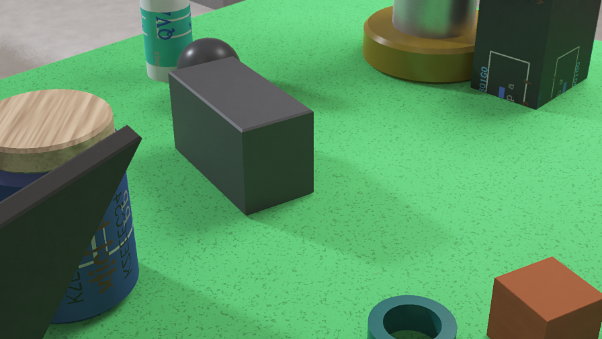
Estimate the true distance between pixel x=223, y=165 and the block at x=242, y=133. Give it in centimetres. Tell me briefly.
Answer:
approx 4.9 cm
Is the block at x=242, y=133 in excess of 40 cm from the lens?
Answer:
yes
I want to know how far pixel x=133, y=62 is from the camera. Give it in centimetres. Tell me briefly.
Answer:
Somewhere near 81.5 cm.
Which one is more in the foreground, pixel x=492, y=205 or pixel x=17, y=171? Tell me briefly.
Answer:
Pixel x=17, y=171, by the look of it.
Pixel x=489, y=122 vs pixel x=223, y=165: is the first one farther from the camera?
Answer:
yes
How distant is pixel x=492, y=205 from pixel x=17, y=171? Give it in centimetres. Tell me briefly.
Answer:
~32.5 cm
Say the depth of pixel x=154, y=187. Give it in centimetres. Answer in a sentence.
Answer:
The camera is 61.3 cm from pixel x=154, y=187.
